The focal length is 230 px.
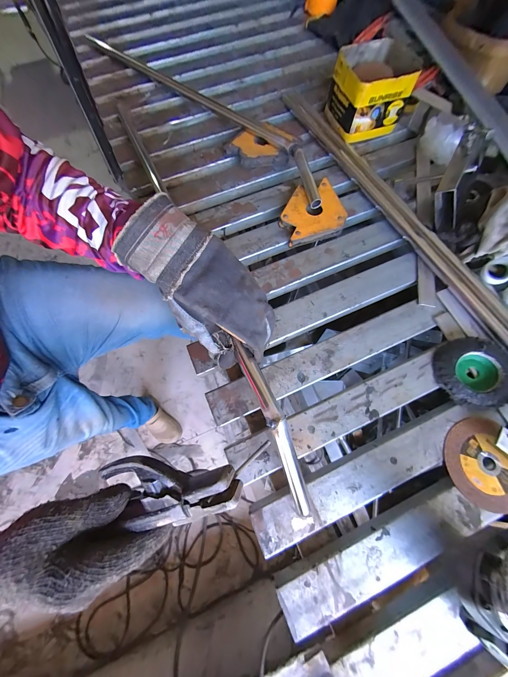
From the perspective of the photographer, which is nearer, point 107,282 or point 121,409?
point 107,282

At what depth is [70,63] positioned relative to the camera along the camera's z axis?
990 millimetres

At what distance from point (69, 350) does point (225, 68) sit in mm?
722

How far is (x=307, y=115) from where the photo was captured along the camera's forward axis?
474 millimetres

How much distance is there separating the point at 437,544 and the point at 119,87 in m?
1.013

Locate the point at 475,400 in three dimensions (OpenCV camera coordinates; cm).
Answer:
(28.8, 8.1, 30.6)

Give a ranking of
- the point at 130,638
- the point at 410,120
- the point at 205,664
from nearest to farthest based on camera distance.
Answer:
the point at 410,120 < the point at 205,664 < the point at 130,638

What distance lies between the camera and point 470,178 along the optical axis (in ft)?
1.393

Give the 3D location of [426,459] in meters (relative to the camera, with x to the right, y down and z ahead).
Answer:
(0.219, 0.153, 0.298)

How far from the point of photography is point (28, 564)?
18.0cm

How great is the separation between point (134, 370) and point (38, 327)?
855mm

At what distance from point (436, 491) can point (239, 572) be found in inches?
40.14

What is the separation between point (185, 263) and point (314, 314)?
20.9 cm

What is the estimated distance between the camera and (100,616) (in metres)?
0.886

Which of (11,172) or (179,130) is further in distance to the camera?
(179,130)

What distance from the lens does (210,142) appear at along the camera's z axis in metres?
0.480

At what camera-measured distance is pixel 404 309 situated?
1.184 feet

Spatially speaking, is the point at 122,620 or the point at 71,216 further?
the point at 122,620

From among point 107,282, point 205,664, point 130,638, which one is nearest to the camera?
point 107,282

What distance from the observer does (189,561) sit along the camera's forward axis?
3.060ft

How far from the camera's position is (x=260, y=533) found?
275 millimetres

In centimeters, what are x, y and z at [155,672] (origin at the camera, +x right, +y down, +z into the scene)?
(-30.5, 103.9, 72.9)

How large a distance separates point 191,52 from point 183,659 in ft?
5.579
